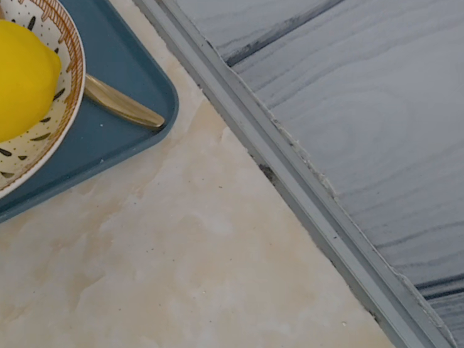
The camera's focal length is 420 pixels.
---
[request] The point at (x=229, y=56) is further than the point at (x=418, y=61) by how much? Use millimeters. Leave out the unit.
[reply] 104
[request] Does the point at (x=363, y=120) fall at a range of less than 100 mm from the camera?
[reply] Nope.
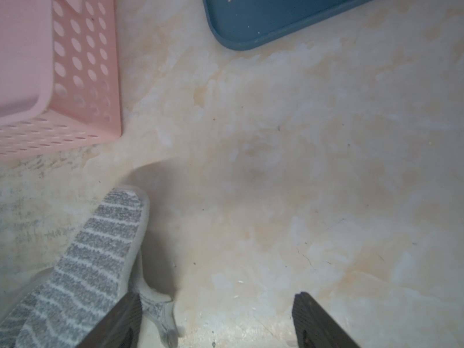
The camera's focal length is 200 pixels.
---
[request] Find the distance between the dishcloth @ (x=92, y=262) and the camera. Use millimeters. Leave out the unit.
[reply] 155
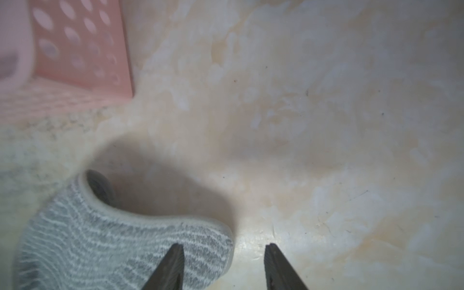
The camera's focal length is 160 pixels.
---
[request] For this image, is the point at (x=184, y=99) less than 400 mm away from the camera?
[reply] Yep.
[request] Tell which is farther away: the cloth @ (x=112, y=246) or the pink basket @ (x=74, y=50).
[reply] cloth
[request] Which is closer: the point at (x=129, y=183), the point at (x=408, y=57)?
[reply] point at (x=408, y=57)
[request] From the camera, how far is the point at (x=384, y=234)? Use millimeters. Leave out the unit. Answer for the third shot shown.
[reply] 135
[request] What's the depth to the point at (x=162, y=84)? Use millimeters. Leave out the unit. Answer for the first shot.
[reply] 304
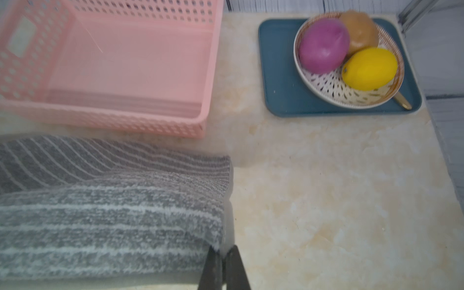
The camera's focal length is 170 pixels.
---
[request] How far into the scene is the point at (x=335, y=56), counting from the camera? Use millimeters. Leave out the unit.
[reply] 281
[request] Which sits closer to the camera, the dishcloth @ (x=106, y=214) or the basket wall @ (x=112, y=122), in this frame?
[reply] dishcloth
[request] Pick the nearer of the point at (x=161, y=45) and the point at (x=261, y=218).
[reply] point at (x=261, y=218)
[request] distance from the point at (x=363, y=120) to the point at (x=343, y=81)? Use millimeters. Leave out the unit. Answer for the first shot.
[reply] 29
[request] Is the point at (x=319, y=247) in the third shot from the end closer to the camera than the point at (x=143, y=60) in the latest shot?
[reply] Yep.
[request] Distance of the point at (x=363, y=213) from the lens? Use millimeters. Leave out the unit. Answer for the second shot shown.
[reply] 160
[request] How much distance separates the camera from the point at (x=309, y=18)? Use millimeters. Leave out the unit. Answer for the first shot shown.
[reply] 330
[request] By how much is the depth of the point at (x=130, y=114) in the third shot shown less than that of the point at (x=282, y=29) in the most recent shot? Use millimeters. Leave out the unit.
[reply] 208
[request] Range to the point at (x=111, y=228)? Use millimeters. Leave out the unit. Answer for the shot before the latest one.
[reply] 129
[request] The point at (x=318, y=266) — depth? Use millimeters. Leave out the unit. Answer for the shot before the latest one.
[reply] 148
